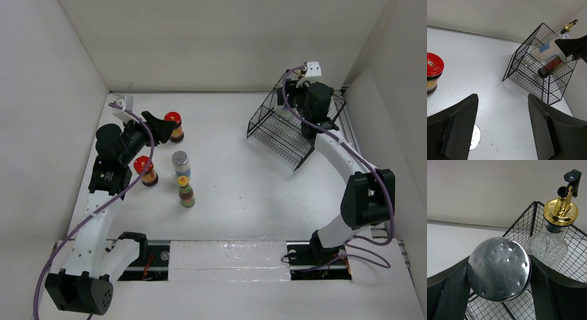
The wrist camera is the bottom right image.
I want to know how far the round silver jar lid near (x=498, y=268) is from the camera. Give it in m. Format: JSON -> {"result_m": 0.115}
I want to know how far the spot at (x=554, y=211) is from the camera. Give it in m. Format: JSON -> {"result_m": 0.135}
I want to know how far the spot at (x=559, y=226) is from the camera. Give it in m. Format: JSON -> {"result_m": 0.139}
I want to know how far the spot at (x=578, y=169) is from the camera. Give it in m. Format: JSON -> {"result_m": 0.314}
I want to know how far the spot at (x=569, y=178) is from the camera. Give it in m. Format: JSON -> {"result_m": 0.104}
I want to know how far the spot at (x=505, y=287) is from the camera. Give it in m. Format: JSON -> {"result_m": 0.109}
